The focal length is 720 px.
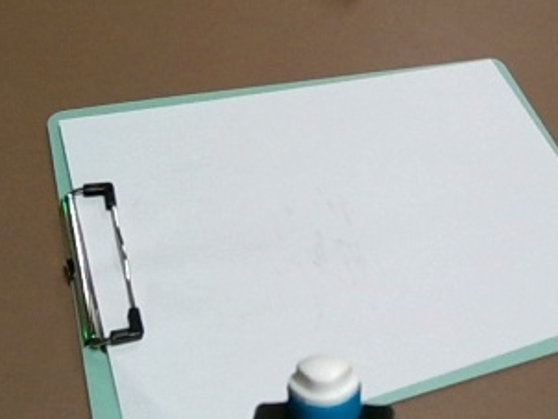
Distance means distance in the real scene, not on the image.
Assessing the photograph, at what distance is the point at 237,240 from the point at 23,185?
12.0 cm

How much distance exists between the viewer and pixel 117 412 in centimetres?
33.7

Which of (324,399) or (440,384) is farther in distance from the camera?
(440,384)

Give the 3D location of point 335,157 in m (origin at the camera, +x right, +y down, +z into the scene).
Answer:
(0.035, -0.032, 0.438)

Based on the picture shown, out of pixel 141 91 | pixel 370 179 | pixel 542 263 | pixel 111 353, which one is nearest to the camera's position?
pixel 111 353

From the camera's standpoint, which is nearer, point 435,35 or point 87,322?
point 87,322

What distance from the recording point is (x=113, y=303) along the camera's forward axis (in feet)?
1.195

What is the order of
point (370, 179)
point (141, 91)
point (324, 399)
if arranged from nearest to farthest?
point (324, 399)
point (370, 179)
point (141, 91)

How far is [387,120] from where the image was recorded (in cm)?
46.0

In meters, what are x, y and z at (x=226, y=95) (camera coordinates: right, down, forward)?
(-0.032, -0.073, 0.461)

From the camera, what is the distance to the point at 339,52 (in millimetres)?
497

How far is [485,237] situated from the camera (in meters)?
0.411

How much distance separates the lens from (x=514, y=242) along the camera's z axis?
1.346 ft

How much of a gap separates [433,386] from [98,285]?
0.174m

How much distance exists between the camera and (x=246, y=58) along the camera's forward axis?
1.593 feet

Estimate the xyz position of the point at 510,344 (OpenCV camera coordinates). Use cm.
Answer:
(12.4, 7.2, 37.1)

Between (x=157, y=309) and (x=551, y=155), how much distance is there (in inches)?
10.59

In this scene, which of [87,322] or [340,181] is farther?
[340,181]

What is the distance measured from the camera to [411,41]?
51.2cm

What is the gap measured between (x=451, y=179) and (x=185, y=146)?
6.39 inches

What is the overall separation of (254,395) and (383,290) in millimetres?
90

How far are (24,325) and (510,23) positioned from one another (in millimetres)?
402

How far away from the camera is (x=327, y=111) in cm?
46.1
